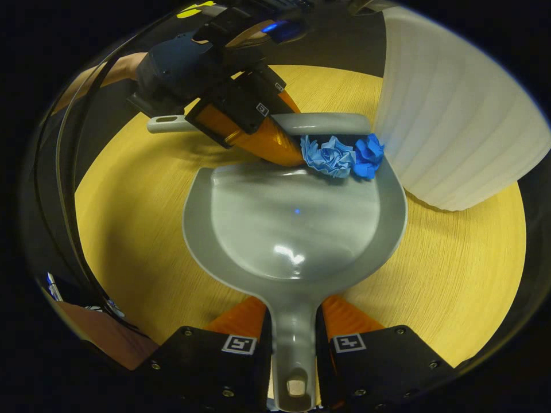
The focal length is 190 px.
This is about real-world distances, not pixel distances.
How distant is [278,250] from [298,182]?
78 mm

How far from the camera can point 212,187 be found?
0.201 meters

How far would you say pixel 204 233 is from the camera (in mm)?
170

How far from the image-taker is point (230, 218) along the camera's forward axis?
187 mm

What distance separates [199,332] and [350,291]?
0.153 m

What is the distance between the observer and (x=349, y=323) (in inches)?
3.25

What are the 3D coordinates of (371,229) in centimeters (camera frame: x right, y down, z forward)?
(8.9, 2.2, 15.8)

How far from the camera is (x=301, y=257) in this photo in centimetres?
16.1

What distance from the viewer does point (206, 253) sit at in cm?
15.1

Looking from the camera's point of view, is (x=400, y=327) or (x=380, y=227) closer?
(x=400, y=327)

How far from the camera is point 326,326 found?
3.30 inches

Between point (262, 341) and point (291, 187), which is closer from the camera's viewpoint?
point (262, 341)

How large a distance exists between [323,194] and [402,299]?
0.158m

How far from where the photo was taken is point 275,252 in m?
0.166

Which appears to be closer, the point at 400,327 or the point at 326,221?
the point at 400,327

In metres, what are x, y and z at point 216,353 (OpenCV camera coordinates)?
(-0.028, 0.072, 0.055)

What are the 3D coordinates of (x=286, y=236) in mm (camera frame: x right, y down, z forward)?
(10, 30, 170)

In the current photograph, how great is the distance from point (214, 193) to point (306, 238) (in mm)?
112

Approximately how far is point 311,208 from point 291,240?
0.039 meters

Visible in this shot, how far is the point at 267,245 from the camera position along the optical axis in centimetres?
17.0

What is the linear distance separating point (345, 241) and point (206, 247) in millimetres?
126
